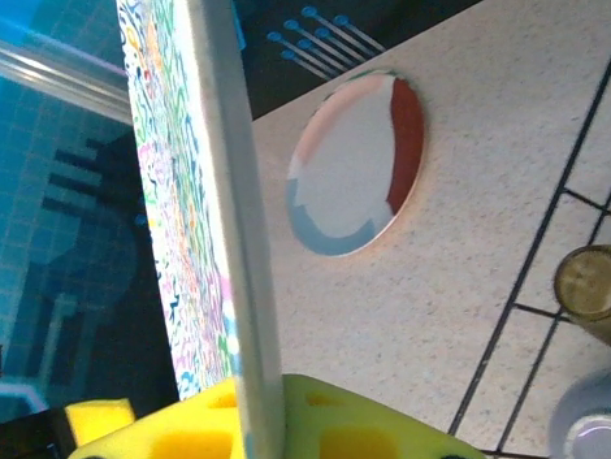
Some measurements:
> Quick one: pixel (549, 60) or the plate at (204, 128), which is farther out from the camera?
Pixel (549, 60) is further.
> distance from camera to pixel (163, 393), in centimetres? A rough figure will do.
That's 89 cm.
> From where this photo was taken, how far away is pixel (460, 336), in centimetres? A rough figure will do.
Somewhere near 51 cm.
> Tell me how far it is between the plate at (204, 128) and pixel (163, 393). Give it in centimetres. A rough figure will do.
92 cm
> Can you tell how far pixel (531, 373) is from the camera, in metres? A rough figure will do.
About 0.44 m.
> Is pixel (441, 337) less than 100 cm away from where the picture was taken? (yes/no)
yes
